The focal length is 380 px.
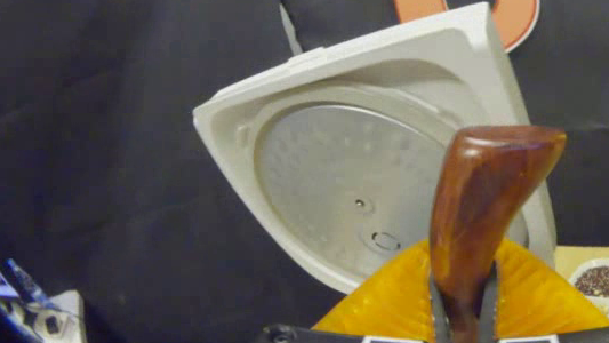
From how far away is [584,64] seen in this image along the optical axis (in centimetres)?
36.6

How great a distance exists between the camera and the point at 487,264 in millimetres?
98

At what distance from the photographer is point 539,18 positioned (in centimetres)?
38.4

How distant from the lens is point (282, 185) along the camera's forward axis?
10.43 inches

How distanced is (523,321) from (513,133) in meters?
0.061

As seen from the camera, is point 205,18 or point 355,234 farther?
point 205,18

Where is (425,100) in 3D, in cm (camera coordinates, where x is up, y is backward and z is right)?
(3.6, -15.2, 5.3)

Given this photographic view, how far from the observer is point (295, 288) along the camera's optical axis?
1.042m

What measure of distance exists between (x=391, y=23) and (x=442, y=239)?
553 millimetres

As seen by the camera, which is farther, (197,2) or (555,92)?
(197,2)

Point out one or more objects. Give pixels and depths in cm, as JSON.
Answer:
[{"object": "spoon handle", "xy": [480, 198], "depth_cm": 8.6}, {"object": "lid", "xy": [363, 154], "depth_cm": 19.9}]

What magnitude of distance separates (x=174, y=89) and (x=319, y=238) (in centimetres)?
76.5

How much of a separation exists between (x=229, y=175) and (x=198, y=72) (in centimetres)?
71.9

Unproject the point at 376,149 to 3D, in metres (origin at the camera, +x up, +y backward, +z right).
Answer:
(0.013, -0.190, 0.038)

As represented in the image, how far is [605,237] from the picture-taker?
0.441 meters

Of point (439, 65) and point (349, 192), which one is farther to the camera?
point (349, 192)

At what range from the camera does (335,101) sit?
184mm

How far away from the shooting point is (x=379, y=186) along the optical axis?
0.209 m
